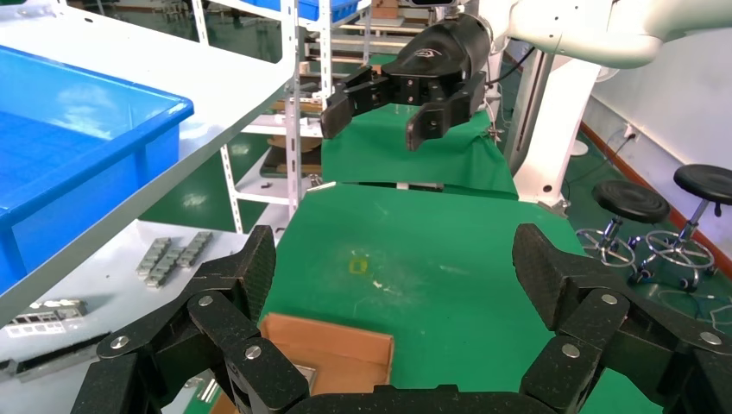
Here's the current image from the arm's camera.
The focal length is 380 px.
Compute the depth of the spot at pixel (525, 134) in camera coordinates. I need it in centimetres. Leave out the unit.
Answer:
179.6
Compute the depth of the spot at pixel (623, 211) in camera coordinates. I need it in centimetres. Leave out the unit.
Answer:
164.0
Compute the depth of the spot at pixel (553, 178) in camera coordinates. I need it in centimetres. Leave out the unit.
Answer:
185.1
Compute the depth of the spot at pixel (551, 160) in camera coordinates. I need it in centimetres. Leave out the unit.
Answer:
181.0
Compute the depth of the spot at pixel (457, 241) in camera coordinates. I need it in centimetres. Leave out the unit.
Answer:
74.7
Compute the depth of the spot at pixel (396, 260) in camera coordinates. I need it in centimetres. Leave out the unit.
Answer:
69.0
